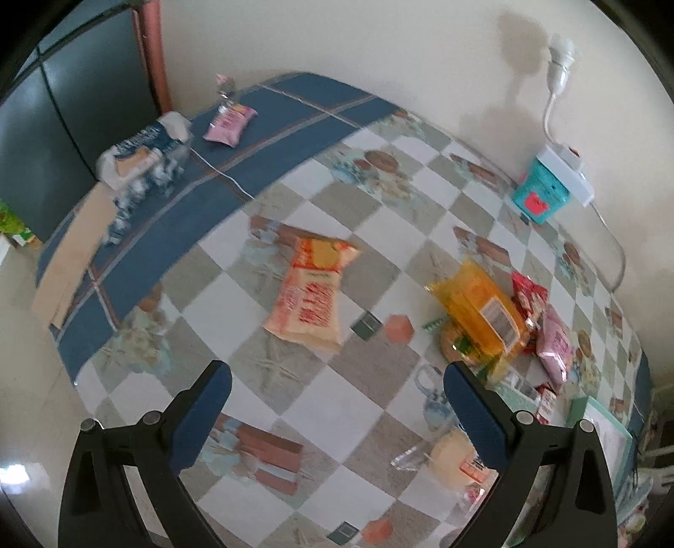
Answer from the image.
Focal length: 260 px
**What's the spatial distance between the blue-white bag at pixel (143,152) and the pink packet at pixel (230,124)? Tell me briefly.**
~13.4 cm

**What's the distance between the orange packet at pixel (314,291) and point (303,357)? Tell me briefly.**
About 5.8 cm apart.

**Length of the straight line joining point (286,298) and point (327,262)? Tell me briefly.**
4.5 cm or so.

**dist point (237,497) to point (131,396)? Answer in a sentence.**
It's about 13.5 cm.

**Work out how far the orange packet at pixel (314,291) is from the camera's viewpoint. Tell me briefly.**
Estimated at 20.4 cm.

